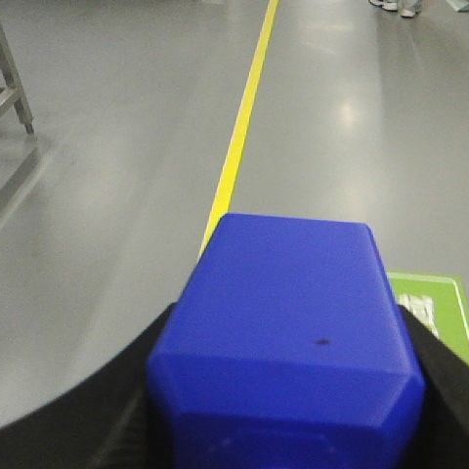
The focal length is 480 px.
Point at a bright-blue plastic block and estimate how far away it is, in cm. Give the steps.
Pixel: (283, 366)
Edges: (158, 341), (409, 341)
Span in pixels = 409 − 158 = 251 px
Actual span ≈ 4.6 cm
Depth = focal length × actual span ÷ span in pixels = 480 × 4.6 ÷ 251 = 8.8 cm
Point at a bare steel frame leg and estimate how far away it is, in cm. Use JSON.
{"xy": [8, 95], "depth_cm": 180.8}
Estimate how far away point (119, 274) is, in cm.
143.7
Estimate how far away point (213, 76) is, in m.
2.425
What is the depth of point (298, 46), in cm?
277.4
